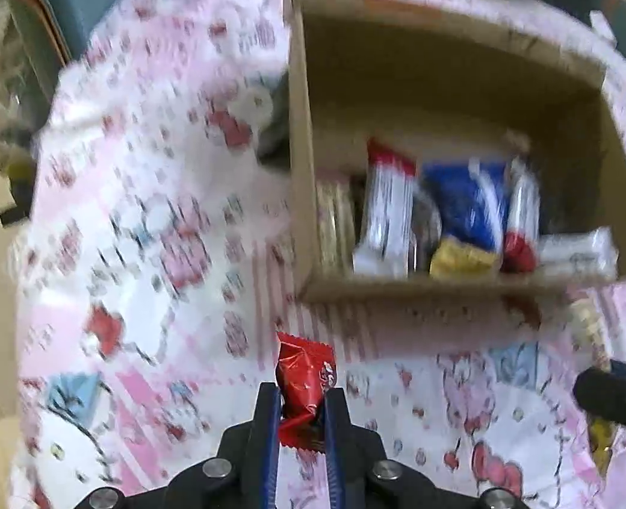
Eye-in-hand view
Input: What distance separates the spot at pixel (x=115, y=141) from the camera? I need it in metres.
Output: Maybe 0.334 m.
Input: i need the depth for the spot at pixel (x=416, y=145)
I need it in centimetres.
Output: I'd say 32.3 cm.
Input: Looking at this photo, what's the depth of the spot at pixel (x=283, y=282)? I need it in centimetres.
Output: Estimated at 27.4 cm.
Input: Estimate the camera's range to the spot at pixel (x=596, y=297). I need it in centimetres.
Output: Estimated at 30.2 cm.
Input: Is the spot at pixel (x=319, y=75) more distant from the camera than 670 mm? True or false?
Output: False
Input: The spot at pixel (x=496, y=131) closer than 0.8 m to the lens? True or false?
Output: True
